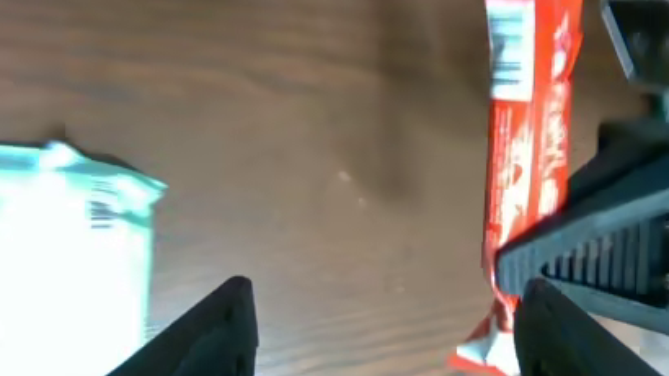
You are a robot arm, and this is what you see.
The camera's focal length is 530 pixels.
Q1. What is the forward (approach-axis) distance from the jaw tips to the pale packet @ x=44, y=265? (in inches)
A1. Roughly 4.0 inches

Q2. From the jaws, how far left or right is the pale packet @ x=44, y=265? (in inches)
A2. 5.6 inches to the left

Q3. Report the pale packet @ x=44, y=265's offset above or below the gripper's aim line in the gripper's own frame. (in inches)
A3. 3.2 inches down

